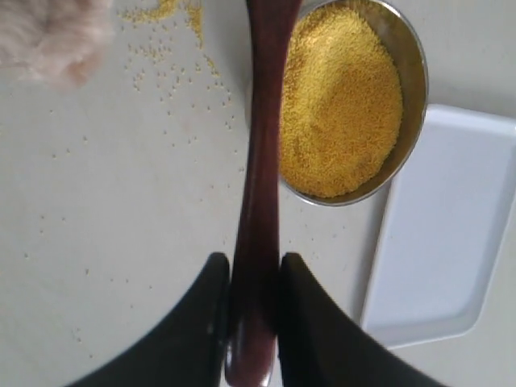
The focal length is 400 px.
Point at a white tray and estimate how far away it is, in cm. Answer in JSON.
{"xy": [452, 193], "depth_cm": 43.9}
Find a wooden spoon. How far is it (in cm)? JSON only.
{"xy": [253, 290], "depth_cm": 10.4}
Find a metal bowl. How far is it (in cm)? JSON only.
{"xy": [391, 26], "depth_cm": 28.2}
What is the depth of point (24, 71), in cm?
12.1
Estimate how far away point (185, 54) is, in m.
0.281
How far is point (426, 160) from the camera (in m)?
0.408
